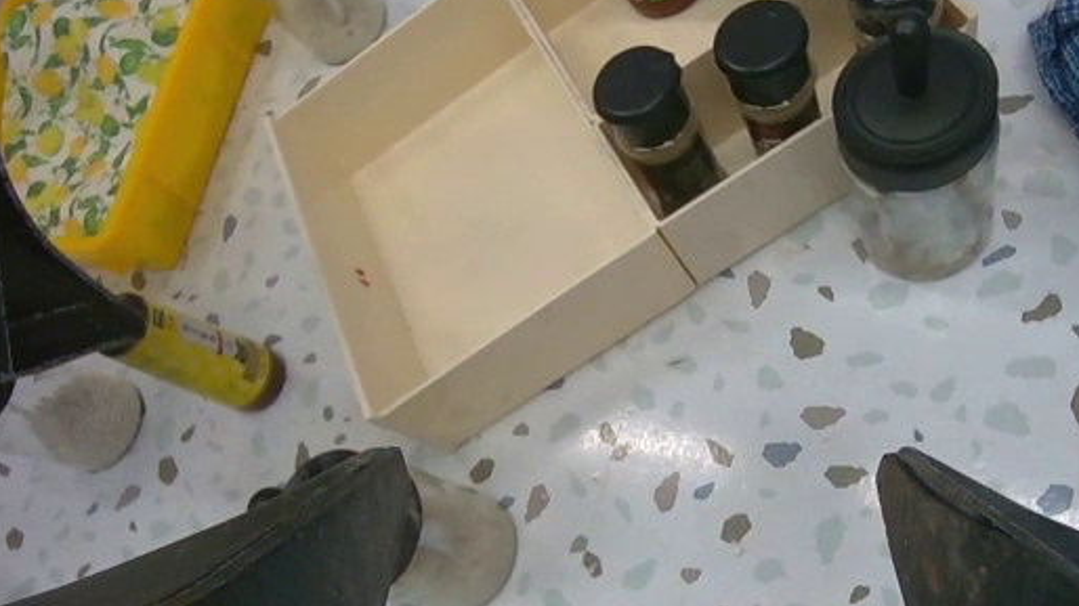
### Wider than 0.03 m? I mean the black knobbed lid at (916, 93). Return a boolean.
True

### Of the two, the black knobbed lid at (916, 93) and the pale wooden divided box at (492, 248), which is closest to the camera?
The black knobbed lid is closest.

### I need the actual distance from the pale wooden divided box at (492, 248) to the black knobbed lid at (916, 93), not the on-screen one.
~0.273 m

